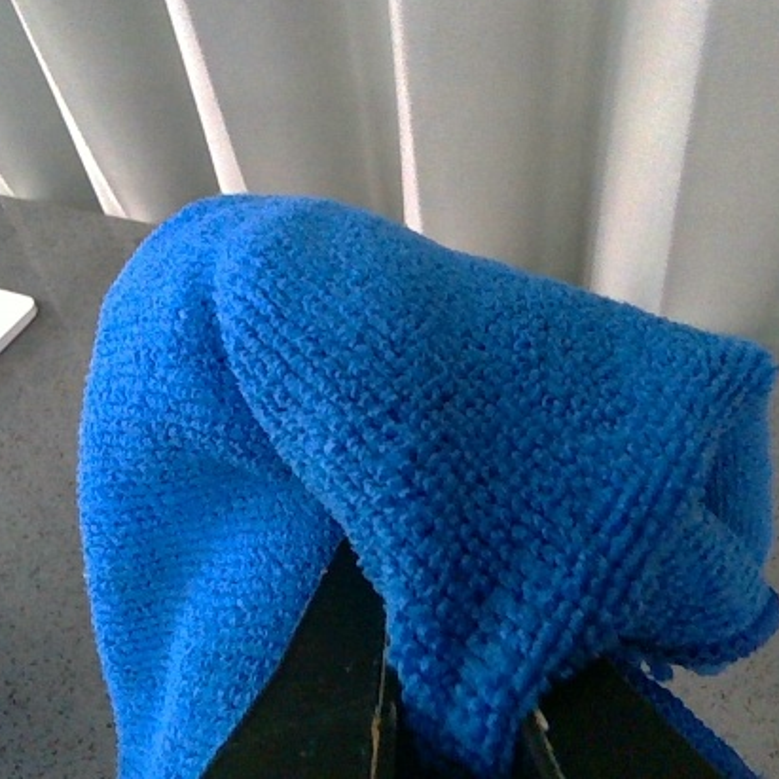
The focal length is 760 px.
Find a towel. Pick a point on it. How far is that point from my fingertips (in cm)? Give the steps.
Where the fingertips would meet: pixel (393, 502), depth ≈ 10.0 cm
Towel: pixel (429, 440), depth ≈ 7.1 cm
Forward = object depth − fingertip depth = 7.1 − 10.0 = -2.9 cm
Right of the fingertips ≈ 0.1 cm
Down from the fingertips ≈ -1.2 cm
Total distance = √(forward² + right² + down²) = √((-2.9)² + 0.1² + (-1.2)²) = 3.1 cm
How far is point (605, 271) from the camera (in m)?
0.505
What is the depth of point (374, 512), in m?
0.070
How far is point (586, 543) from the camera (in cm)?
6.7
